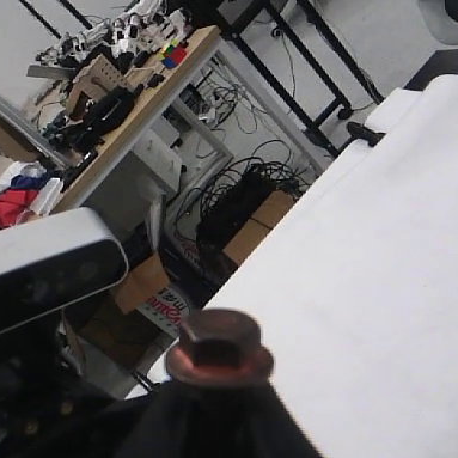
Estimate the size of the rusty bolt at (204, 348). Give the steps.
True size ≈ 1.8 cm
Edges: (172, 348), (264, 348)
Apparent size = 264 - 172 = 92 px
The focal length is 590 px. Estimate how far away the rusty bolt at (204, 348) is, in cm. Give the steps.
Distance = focal length * true size / apparent size = 590 * 1.8 / 92 = 11.5 cm
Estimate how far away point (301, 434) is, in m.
0.094
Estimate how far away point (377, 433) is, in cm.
45.0
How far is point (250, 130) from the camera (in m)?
2.925
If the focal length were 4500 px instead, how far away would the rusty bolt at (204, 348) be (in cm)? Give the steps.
Distance = focal length * true size / apparent size = 4500 * 1.8 / 92 = 88.0 cm
